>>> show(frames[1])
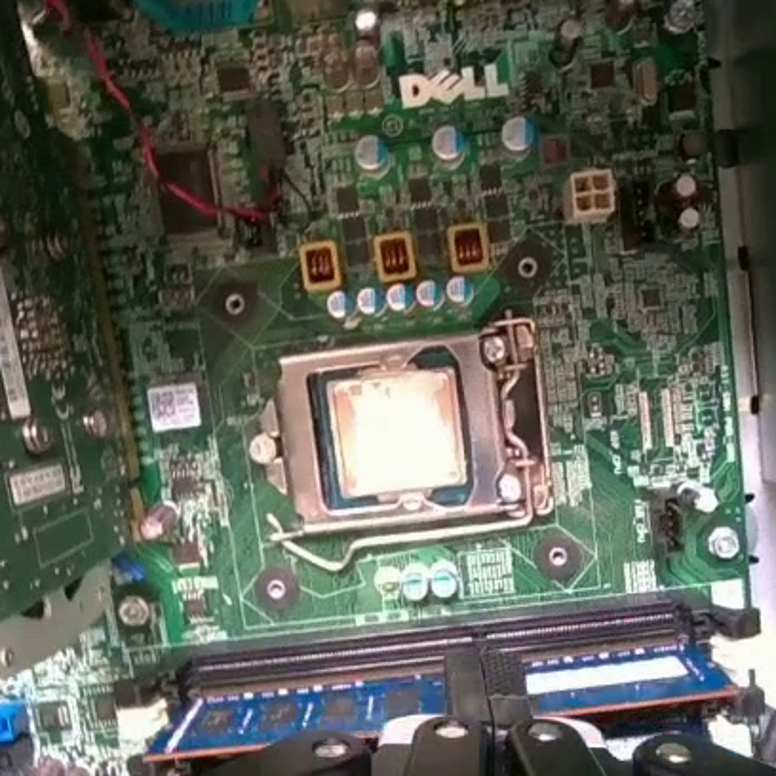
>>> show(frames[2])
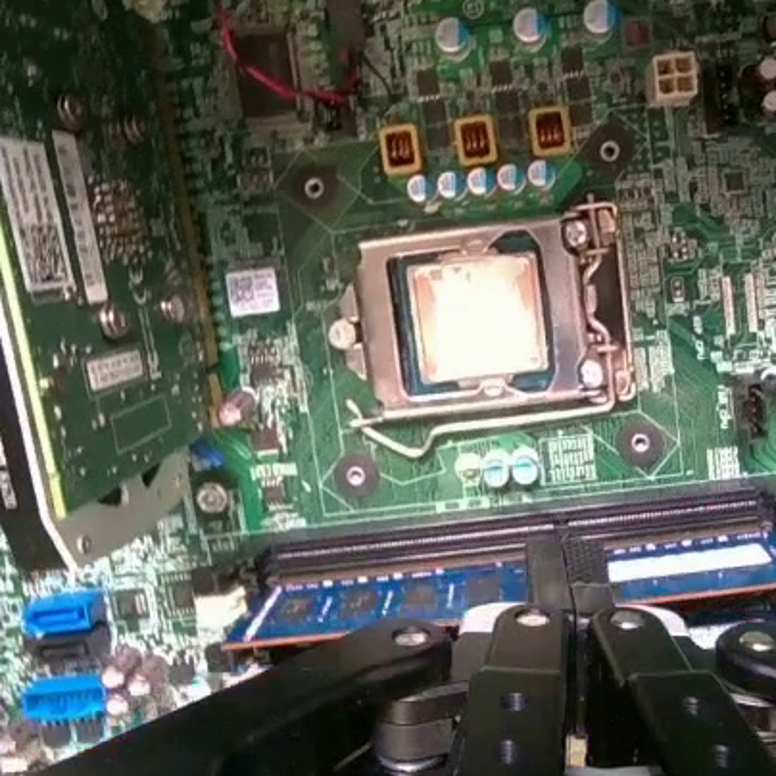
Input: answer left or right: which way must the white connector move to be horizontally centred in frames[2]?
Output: Left
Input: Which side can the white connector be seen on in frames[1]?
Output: Right
